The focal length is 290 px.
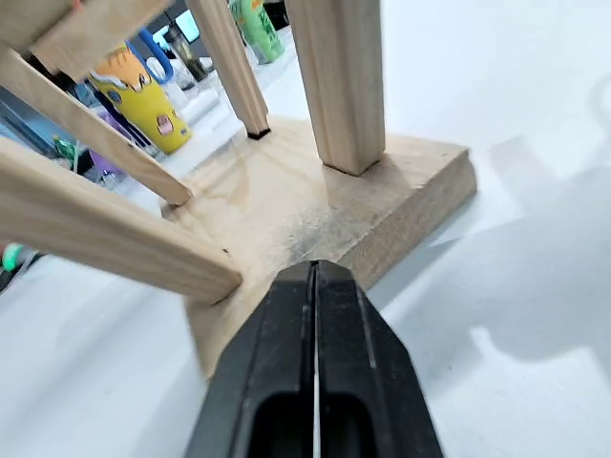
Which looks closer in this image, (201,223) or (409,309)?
(409,309)

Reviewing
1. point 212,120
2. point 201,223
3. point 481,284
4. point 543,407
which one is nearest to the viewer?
point 543,407

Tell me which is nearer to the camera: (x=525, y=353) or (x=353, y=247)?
(x=525, y=353)

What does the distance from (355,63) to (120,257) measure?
4.53 inches

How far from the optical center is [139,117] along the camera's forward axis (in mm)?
505

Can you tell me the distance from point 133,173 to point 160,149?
0.395m

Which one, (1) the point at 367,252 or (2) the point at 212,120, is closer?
(1) the point at 367,252

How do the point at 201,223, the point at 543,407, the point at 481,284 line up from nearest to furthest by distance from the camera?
1. the point at 543,407
2. the point at 481,284
3. the point at 201,223

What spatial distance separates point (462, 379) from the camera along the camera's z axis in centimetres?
8.9

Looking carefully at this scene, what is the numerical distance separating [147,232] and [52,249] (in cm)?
2.7

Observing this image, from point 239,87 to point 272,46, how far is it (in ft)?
1.691

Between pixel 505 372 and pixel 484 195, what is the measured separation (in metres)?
0.076

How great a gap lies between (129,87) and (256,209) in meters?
0.472

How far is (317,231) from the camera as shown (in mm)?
129

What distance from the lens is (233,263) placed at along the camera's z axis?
13.5cm

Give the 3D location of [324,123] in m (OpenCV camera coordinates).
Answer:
(0.006, -0.059, 0.135)

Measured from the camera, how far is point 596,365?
7.7 cm

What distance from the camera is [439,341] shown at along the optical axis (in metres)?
0.100

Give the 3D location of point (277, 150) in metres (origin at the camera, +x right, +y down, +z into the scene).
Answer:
(-0.024, -0.071, 0.205)

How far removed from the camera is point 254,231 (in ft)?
0.504

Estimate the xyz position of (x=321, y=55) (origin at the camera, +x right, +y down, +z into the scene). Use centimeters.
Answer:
(0.4, -7.7, 11.6)

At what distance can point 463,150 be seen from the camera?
0.386ft

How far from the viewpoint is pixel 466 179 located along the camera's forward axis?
12.3cm
